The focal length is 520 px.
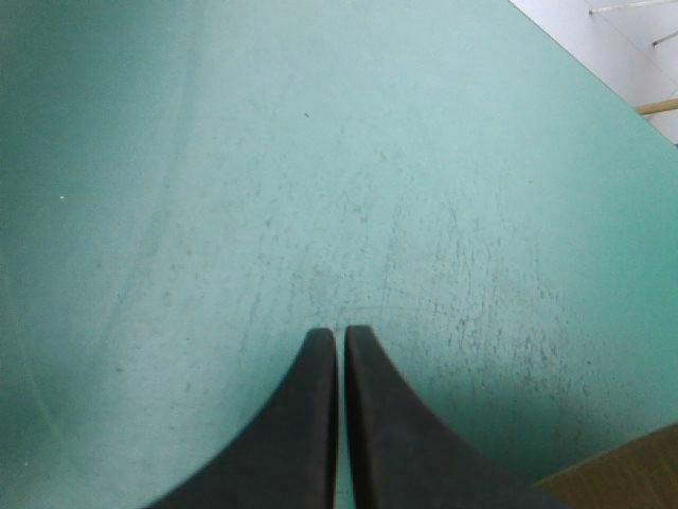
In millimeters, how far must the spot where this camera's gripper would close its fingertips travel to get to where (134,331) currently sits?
175

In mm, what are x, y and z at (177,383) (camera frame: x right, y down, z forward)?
(-80, 79, 267)

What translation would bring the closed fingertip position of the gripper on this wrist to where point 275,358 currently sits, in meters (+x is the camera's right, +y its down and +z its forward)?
(-0.035, 0.043, 0.179)

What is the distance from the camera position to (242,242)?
304mm

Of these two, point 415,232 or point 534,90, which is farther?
point 534,90

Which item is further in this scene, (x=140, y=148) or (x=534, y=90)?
(x=534, y=90)

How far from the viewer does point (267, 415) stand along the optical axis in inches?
3.22

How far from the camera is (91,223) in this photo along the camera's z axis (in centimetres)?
26.3

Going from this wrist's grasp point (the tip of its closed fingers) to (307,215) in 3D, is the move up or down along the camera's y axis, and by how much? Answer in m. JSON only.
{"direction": "up", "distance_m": 0.040}

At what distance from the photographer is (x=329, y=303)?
1.074 feet

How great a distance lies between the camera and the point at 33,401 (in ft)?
0.76

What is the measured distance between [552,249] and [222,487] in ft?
1.48

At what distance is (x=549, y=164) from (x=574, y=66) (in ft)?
0.46

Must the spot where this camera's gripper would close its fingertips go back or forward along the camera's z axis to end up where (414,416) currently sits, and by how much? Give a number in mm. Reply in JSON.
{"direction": "back", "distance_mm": 40}

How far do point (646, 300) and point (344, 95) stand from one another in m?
0.38

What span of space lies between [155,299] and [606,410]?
0.39 meters

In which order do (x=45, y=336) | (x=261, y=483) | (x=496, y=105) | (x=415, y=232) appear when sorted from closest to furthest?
(x=261, y=483) < (x=45, y=336) < (x=415, y=232) < (x=496, y=105)

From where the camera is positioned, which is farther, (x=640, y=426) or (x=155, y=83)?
(x=640, y=426)

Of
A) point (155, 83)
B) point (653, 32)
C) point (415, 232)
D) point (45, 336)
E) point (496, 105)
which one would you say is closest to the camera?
point (45, 336)

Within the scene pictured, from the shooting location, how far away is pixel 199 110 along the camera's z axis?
0.31m

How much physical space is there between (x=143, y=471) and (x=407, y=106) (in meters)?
0.30

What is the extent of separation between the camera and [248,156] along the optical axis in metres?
0.32

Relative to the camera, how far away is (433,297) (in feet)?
1.23

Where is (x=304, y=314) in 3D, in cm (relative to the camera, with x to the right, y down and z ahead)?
(-1.8, 5.2, 31.6)

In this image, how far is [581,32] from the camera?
6.801 feet

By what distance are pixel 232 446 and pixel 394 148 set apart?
13.16 inches

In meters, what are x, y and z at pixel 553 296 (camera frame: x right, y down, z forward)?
(0.187, 0.058, 0.451)
